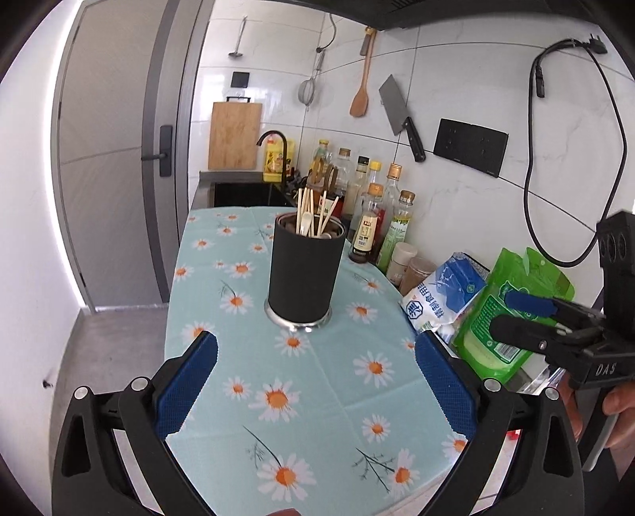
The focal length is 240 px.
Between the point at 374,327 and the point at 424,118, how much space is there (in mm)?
483

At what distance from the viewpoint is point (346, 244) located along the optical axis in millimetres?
687

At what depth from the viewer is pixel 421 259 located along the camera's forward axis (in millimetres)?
497

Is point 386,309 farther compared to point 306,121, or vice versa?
point 306,121

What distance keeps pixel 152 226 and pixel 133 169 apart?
35.1 cm

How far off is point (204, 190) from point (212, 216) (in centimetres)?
34.1

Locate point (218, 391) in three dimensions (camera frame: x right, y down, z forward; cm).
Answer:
(-12.8, 16.1, 26.3)

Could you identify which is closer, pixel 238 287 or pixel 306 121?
pixel 238 287

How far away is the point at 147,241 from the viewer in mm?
1176

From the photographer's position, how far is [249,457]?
19.9 cm

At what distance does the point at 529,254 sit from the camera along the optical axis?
0.265 meters

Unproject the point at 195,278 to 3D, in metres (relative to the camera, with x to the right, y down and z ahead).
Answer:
(-0.247, 0.026, 0.449)

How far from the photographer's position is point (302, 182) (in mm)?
1029

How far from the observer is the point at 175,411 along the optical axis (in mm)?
64

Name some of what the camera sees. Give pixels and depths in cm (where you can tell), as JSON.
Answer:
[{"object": "daisy-print tablecloth", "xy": [318, 397], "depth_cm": 28.6}, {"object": "black cylindrical utensil holder", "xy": [303, 274], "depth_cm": 33.8}, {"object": "blue-white bag", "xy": [441, 294], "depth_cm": 41.9}, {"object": "green bag", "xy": [512, 314]}]

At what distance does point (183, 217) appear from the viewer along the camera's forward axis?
119.4 cm

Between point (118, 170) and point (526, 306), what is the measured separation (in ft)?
5.086

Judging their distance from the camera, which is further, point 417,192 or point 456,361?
point 417,192
